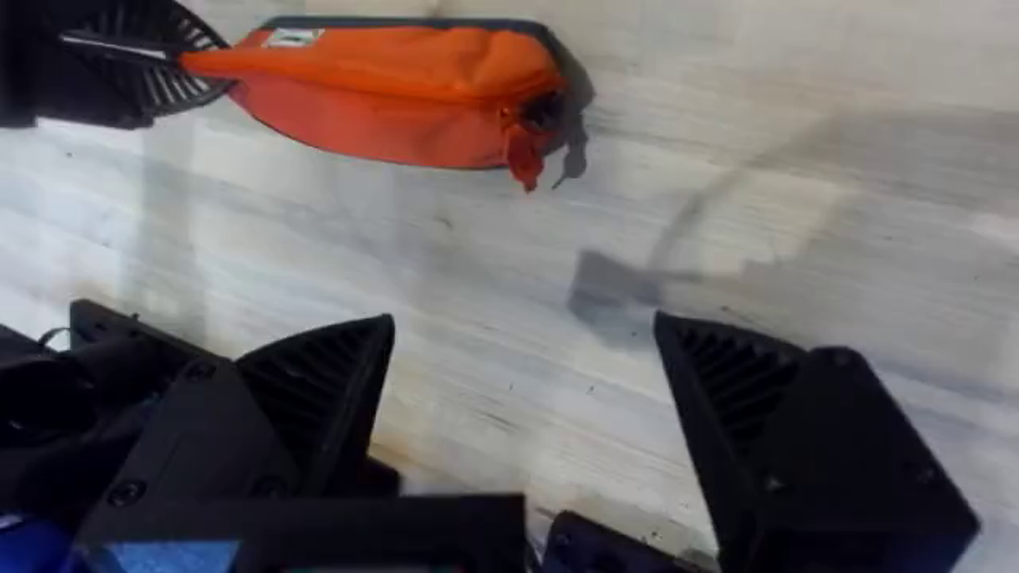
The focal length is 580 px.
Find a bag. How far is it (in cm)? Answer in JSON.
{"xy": [419, 93], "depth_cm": 28.6}
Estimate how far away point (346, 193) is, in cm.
41.7
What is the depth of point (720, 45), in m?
0.308
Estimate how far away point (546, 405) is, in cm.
38.3
